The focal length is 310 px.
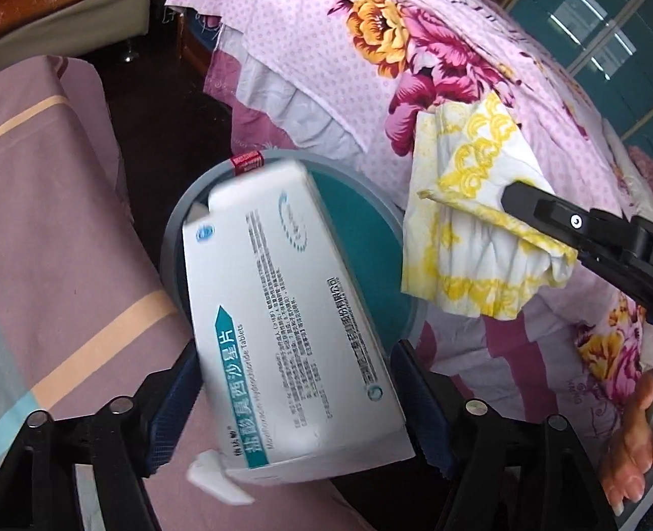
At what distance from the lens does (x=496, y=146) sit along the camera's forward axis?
13.3 cm

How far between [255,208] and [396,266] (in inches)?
8.64

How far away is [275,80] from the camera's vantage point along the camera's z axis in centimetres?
40.4

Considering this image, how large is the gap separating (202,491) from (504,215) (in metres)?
0.20

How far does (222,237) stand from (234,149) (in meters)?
0.49

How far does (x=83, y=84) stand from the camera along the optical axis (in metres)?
0.26

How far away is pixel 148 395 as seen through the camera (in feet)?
0.24

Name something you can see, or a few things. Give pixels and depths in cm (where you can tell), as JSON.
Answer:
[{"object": "round teal bin", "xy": [184, 221]}, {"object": "white card medicine box", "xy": [290, 322], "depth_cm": 10.0}]

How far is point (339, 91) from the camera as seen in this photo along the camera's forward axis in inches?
13.91

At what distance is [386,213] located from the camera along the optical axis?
0.31 m

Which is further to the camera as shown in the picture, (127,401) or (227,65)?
(227,65)

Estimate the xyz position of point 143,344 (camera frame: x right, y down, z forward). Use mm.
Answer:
(-93, 41, 136)

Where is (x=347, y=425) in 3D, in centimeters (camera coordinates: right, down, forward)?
(0.7, 4.9, 8.6)

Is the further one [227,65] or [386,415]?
[227,65]

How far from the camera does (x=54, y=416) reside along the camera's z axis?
3.90 inches

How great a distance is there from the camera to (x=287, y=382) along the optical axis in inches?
3.62

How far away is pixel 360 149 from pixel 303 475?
36.5cm

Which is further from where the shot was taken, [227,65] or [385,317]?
[227,65]
